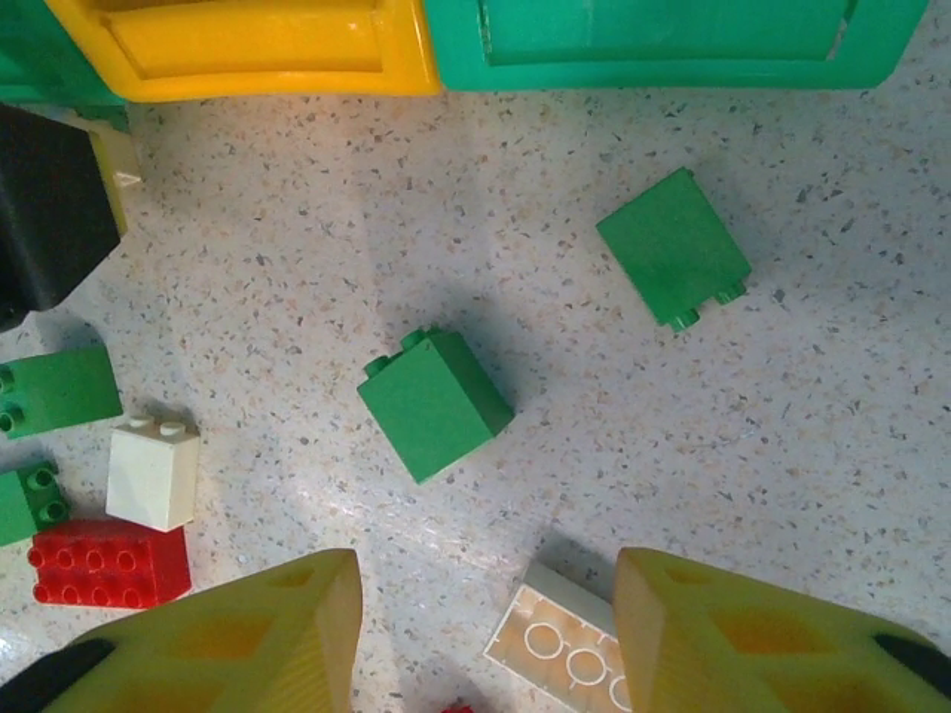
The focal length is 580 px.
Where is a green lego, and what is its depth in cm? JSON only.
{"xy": [436, 401], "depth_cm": 18.5}
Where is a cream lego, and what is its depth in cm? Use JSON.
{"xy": [572, 646], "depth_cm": 19.4}
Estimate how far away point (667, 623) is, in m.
0.069
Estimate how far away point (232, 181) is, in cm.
23.1
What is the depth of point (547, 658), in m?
0.196
